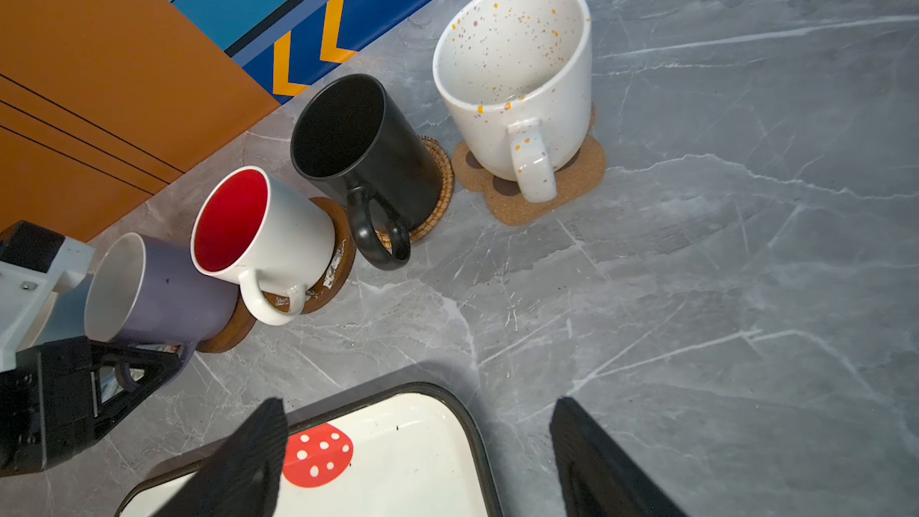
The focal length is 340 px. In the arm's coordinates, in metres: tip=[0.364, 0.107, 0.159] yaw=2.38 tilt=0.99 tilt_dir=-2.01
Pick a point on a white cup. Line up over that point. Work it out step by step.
White cup: at (261, 242)
Where the gripper would land: (523, 403)
Offset right in the picture ~ -0.153 m
Offset up in the picture ~ 0.098 m
Picture right, in the arm's axes = (cos(yaw), sin(yaw)) = (cos(2.38), sin(2.38)) = (-0.724, 0.690)
Picture up, in the arm's axes = (-sin(yaw), cos(yaw)) = (-0.690, -0.724)
Move = offset right * picture right + offset up * picture up = -0.153 * (-0.724, 0.690) + 0.098 * (-0.690, -0.724) = (0.043, -0.177) m
New position = tip + move = (0.364, 0.107) + (0.043, -0.177) = (0.407, -0.070) m
Length of the move = sqrt(0.043**2 + (-0.177)**2) = 0.182 m
Already lined up (within 0.02 m)? 0.182 >= 0.02, so no
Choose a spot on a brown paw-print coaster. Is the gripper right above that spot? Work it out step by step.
Brown paw-print coaster: at (329, 284)
Where the gripper would land: (523, 403)
Offset right in the picture ~ -0.155 m
Offset up in the picture ~ 0.089 m
Picture right, in the arm's axes = (cos(yaw), sin(yaw)) = (cos(2.38), sin(2.38)) = (-0.724, 0.690)
Picture up, in the arm's axes = (-sin(yaw), cos(yaw)) = (-0.690, -0.724)
Move = offset right * picture right + offset up * picture up = -0.155 * (-0.724, 0.690) + 0.089 * (-0.690, -0.724) = (0.051, -0.171) m
New position = tip + move = (0.364, 0.107) + (0.051, -0.171) = (0.415, -0.064) m
Length of the move = sqrt(0.051**2 + (-0.171)**2) = 0.178 m
Lined up (within 0.02 m)? 0.178 >= 0.02, so no
